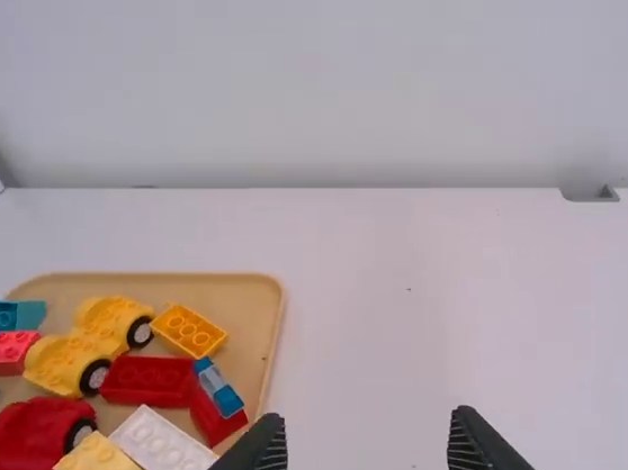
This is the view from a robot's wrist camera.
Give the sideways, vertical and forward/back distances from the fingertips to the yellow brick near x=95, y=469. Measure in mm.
174 millimetres to the left, 162 millimetres down and 124 millimetres forward in the hand's frame.
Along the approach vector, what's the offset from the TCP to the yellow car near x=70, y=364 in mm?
The yellow car near x=70, y=364: 198 millimetres.
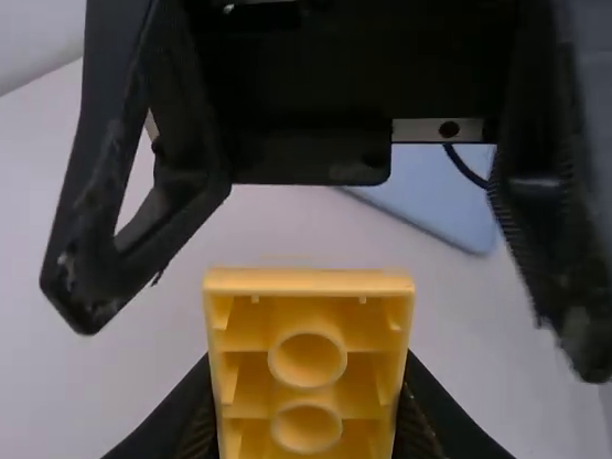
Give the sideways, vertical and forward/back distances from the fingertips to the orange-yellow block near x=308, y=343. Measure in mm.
0 millimetres to the right, 18 millimetres up and 12 millimetres back in the hand's frame.
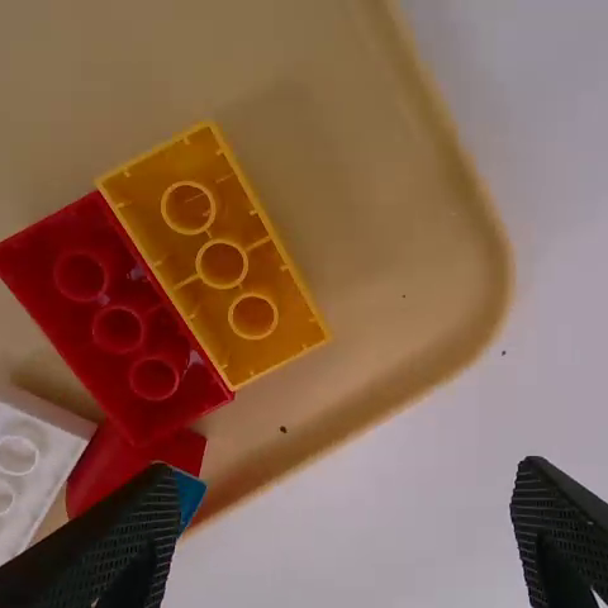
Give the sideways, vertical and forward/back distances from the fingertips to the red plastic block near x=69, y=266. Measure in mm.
71 millimetres to the left, 27 millimetres up and 48 millimetres forward in the hand's frame.
